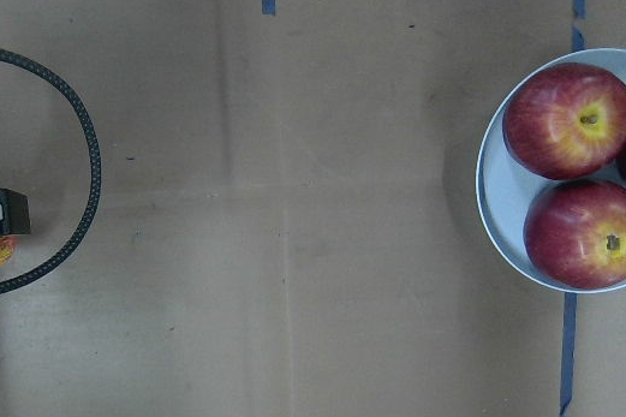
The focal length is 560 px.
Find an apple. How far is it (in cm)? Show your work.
Pixel: (566, 117)
Edge pixels: (564, 64), (564, 179)
Apparent size = 179 − 64 = 115 px
Real size ≈ 7.7 cm
Depth = focal length × real size ÷ apparent size = 560 × 7.7 ÷ 115 = 37.5 cm
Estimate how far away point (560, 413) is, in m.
0.47
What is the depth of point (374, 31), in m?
0.42
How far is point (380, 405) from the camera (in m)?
0.47
